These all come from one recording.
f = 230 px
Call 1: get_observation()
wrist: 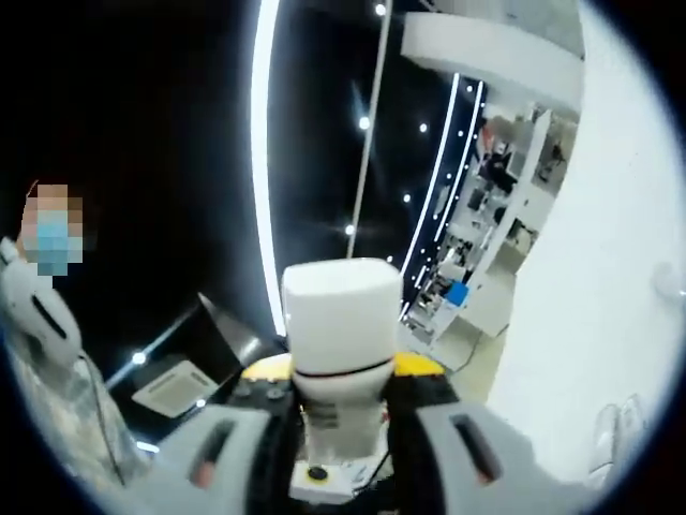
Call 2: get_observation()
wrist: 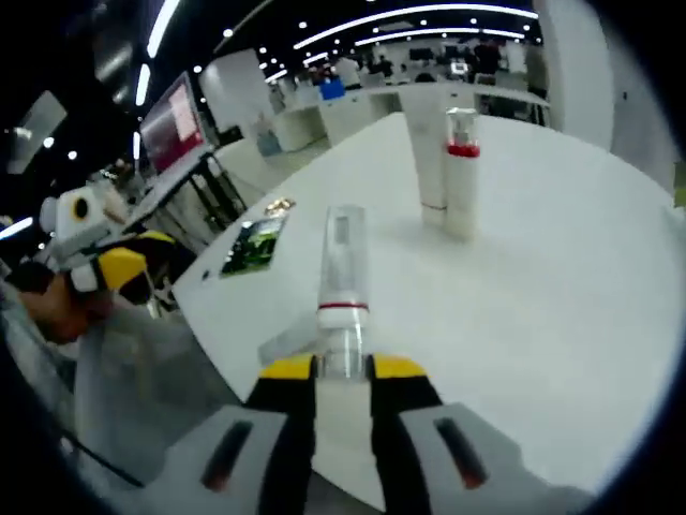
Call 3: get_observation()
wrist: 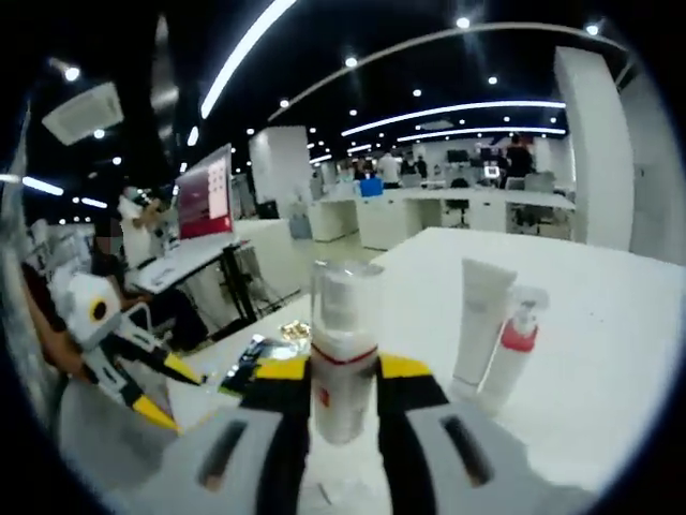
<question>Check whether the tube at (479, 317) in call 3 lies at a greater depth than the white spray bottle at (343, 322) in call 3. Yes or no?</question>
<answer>Yes</answer>
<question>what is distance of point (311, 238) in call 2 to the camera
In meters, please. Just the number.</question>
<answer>0.37</answer>
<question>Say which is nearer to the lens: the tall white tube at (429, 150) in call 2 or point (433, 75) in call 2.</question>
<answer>tall white tube at (429, 150) in call 2</answer>
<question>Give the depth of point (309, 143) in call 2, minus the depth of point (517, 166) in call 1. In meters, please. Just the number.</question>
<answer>1.19</answer>
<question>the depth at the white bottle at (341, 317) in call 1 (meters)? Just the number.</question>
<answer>0.08</answer>
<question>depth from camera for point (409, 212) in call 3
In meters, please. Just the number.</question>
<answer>2.61</answer>
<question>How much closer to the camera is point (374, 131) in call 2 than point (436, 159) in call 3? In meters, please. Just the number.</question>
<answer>4.44</answer>
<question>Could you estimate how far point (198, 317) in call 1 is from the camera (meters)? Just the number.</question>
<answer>2.01</answer>
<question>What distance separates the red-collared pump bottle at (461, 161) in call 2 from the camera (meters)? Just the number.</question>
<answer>0.20</answer>
